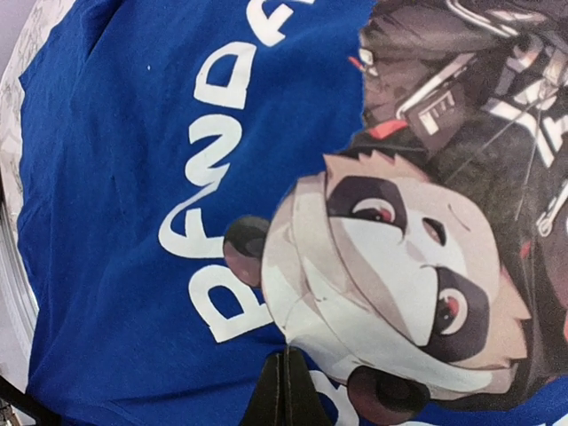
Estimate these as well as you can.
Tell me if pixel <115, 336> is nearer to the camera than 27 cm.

Yes

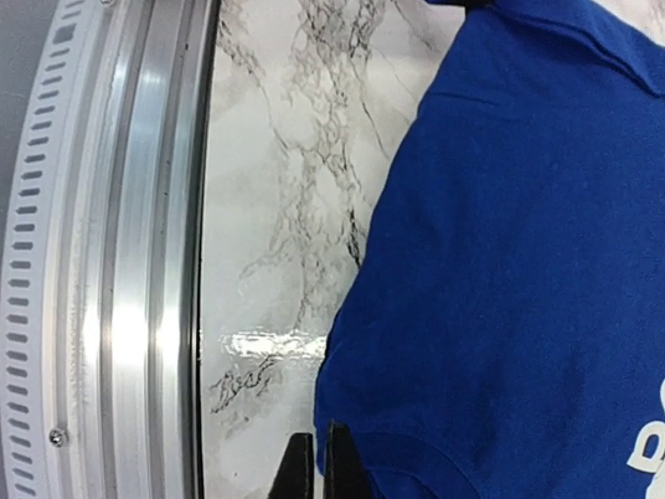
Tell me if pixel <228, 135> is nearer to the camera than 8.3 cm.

No

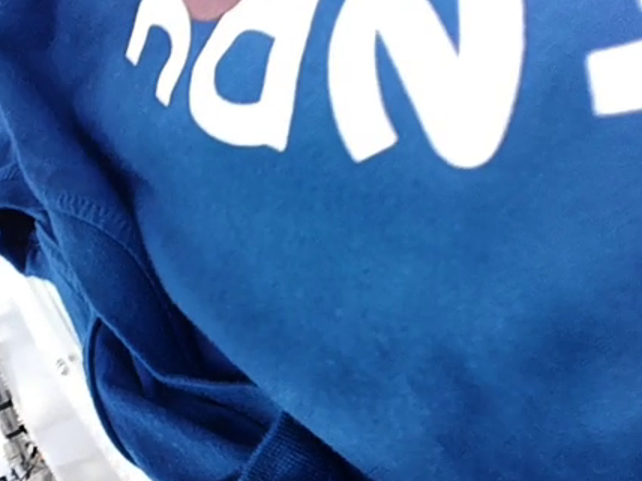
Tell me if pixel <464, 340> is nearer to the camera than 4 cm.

No

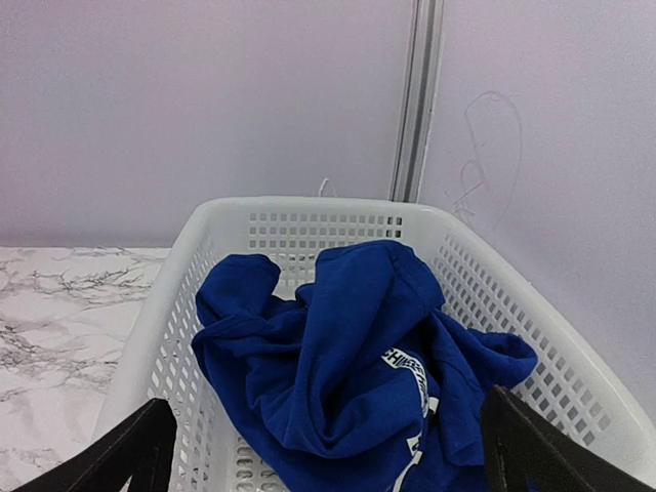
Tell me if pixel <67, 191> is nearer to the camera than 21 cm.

No

